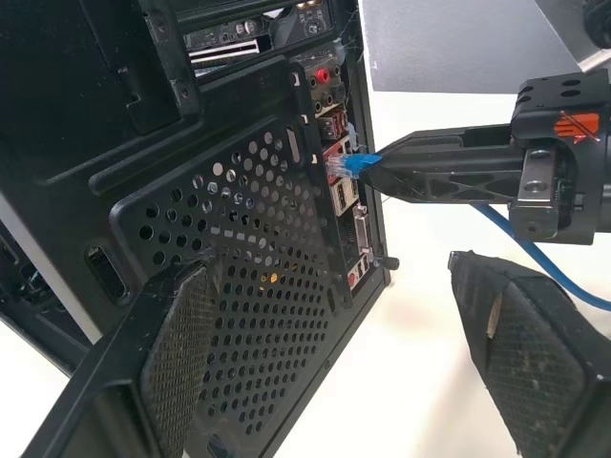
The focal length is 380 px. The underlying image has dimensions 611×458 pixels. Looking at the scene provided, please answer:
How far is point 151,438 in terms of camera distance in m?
0.061

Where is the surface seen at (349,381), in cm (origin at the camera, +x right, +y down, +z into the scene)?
(2.8, 9.4, 23.3)

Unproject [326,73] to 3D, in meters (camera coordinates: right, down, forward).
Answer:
(0.011, -0.080, 0.192)

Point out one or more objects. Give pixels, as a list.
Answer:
- perforated mesh vent [240, 277]

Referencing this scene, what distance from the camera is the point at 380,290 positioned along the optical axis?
29.0 cm

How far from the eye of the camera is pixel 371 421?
21.0cm

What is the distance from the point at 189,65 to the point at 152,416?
0.104m

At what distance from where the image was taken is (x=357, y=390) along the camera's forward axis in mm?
227

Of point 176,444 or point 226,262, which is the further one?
point 226,262

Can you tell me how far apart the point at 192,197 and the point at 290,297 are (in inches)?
3.13

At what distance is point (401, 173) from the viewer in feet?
0.567

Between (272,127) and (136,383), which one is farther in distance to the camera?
(272,127)

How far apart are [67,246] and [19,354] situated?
0.288 meters

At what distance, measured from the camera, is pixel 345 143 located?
219mm

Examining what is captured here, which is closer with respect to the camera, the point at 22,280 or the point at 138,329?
the point at 138,329

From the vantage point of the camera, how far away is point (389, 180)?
7.09 inches

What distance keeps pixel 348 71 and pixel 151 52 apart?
0.399ft

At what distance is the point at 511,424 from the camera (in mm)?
73
